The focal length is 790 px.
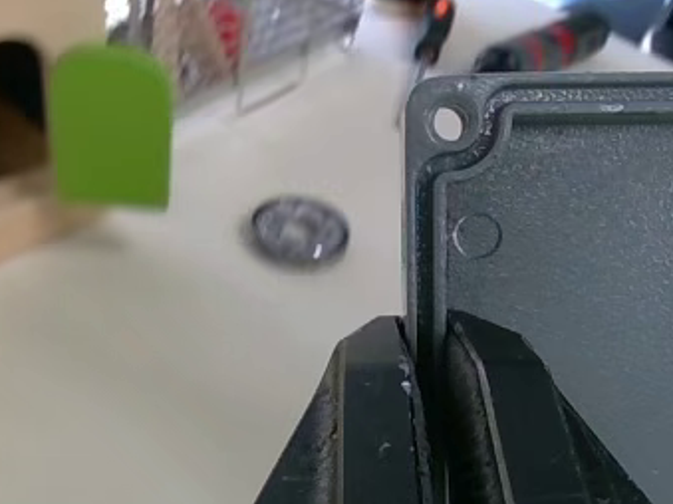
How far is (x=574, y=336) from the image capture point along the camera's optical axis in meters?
0.109

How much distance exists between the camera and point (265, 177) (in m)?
0.423

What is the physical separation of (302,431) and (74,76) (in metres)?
0.272

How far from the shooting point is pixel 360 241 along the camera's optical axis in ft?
1.287

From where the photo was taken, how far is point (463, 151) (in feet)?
0.308

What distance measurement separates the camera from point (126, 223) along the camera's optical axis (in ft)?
1.262

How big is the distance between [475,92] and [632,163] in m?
0.027

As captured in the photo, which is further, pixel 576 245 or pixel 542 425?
pixel 576 245

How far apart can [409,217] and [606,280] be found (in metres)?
0.033

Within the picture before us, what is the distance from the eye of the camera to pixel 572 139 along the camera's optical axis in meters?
0.104

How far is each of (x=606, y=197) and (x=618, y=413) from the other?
0.103 feet

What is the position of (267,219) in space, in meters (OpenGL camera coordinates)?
(-0.034, 0.016, -0.392)

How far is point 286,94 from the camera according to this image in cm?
49.5

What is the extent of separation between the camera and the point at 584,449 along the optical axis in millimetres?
68

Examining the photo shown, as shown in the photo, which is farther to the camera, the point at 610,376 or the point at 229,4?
the point at 229,4

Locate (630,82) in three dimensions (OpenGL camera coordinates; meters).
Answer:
(0.035, 0.020, -0.094)

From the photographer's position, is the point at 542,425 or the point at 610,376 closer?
the point at 542,425

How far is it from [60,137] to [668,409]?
0.276 m

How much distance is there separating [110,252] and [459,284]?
288 millimetres

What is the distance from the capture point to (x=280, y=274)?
0.367 metres

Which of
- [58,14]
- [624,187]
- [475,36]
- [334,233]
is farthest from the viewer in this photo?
[475,36]

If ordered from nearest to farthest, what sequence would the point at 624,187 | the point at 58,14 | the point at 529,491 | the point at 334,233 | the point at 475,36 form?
1. the point at 529,491
2. the point at 624,187
3. the point at 58,14
4. the point at 334,233
5. the point at 475,36

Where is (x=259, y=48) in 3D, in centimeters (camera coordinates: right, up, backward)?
(-4.7, 12.4, -48.2)
